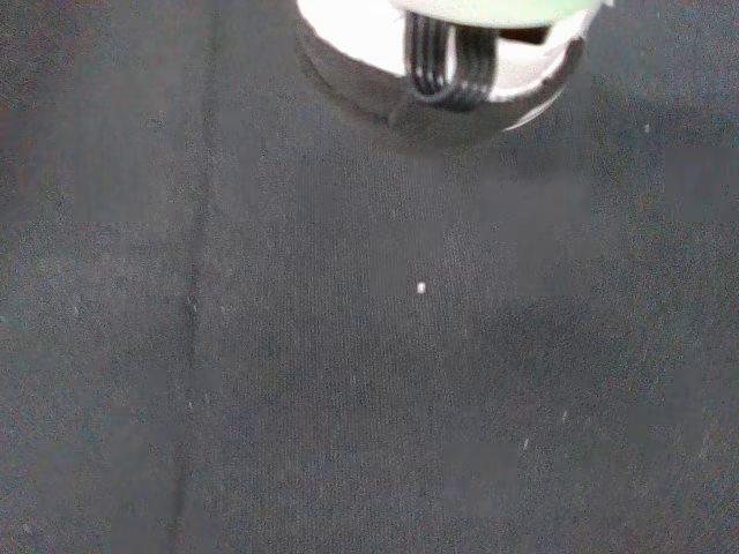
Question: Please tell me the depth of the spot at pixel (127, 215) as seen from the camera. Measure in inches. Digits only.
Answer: 6.5

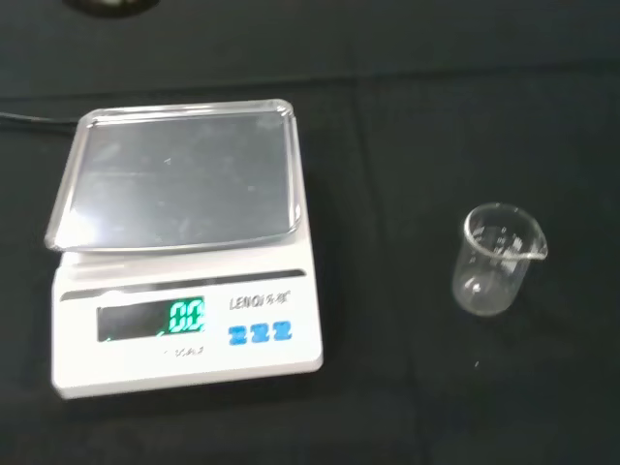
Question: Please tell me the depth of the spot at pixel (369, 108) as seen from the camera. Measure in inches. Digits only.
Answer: 25.1

